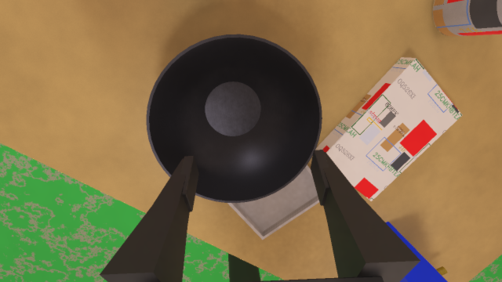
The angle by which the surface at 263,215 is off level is 0 deg.
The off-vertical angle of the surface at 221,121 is 90 deg.
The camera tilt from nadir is 22 deg.
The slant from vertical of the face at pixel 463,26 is 0 deg.
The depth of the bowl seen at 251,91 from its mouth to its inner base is 7.2 centimeters.
